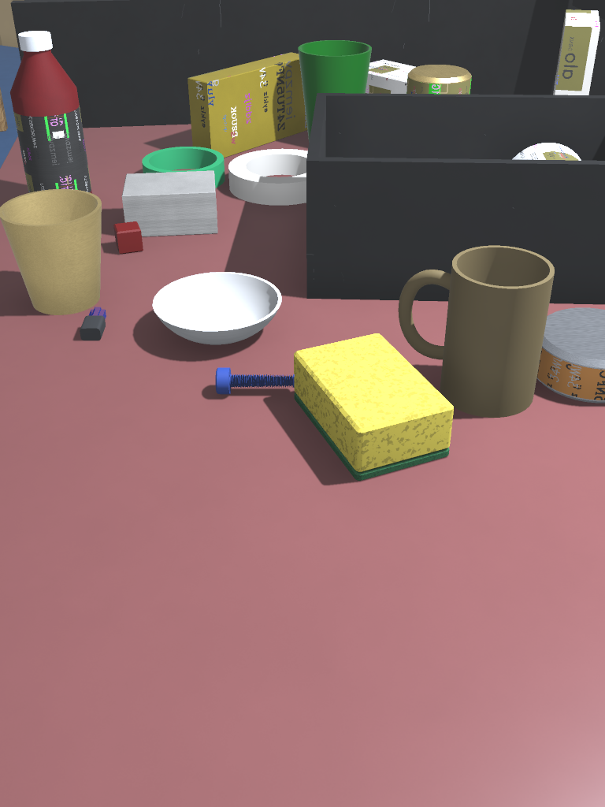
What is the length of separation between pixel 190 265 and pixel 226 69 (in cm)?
36.0

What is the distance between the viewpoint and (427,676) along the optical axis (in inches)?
16.67

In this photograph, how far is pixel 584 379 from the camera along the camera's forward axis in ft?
1.988

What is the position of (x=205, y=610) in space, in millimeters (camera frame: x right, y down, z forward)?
(-51, 108, 459)

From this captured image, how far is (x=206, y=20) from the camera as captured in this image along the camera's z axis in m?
1.234

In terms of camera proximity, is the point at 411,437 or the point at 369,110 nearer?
the point at 411,437

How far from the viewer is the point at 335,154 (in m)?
0.875

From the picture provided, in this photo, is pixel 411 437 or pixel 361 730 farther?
pixel 411 437

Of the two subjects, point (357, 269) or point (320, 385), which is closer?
point (320, 385)

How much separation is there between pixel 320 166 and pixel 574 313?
0.225 m

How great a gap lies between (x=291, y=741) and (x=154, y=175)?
0.638 metres

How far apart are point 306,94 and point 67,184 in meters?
0.324

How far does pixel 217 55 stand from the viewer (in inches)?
49.64

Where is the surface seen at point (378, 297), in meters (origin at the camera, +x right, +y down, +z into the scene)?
(0.065, -0.090, 0.749)

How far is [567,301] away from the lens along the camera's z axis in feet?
2.432

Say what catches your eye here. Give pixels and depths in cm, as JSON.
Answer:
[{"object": "mug", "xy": [487, 327], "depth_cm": 56.7}]

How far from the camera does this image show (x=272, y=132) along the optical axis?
1105 millimetres

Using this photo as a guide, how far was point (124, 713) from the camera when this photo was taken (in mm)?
407
